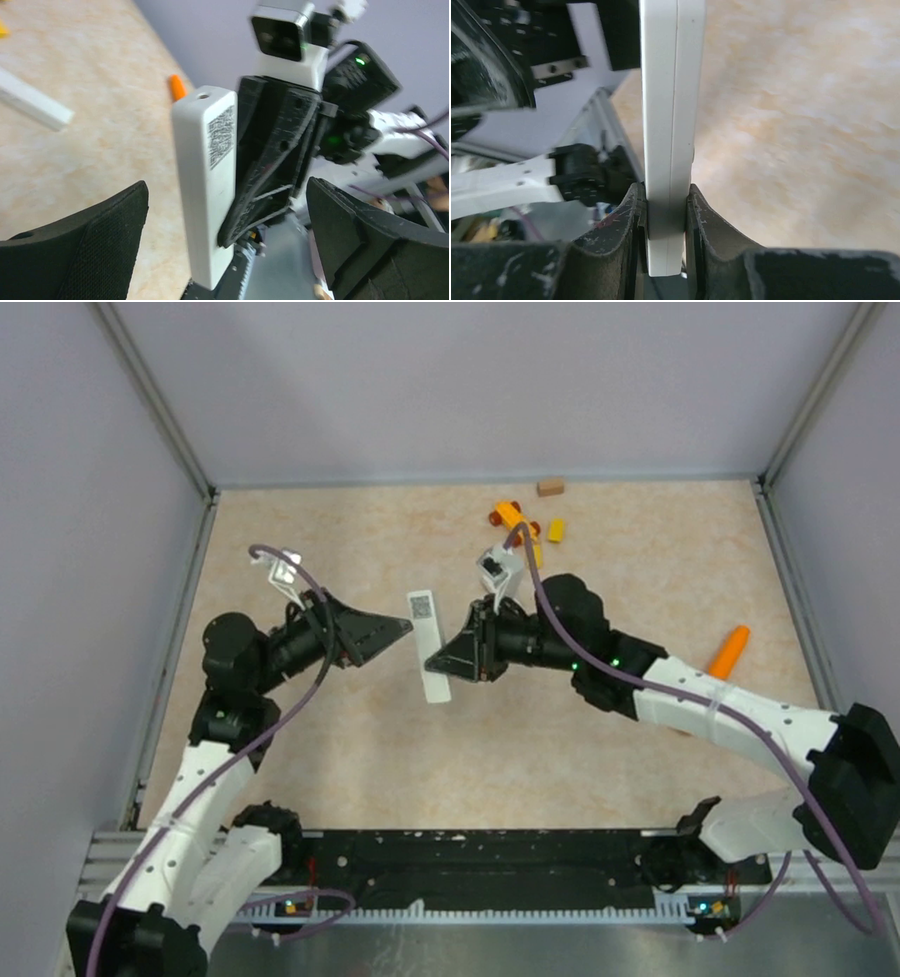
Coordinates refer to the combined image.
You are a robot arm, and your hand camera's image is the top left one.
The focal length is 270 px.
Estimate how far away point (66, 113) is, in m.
0.397
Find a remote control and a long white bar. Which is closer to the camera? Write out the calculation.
Remote control: pixel (203, 188), depth ≈ 14.6 cm
Long white bar: pixel (15, 93), depth ≈ 35.0 cm
Comparison: 14.6 < 35.0
Closer to the camera: remote control
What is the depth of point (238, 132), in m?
0.212
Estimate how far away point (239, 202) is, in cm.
18.8
